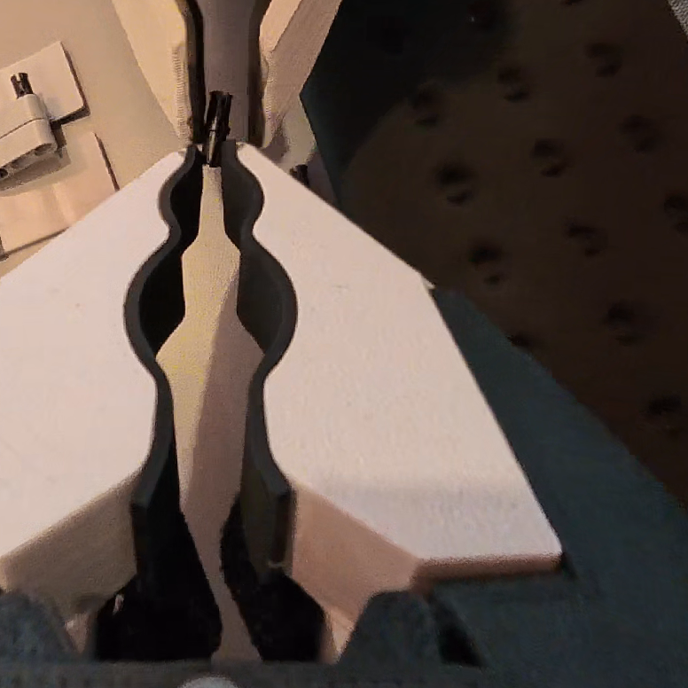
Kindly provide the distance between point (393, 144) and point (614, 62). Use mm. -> 60 mm
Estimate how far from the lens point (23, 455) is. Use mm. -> 71 mm
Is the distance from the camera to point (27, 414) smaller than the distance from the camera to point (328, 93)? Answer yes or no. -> Yes
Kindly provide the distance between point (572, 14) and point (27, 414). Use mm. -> 176 mm
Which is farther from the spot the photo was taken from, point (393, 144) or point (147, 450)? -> Point (393, 144)
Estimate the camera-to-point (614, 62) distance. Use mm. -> 188 mm
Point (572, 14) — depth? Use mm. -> 189 mm
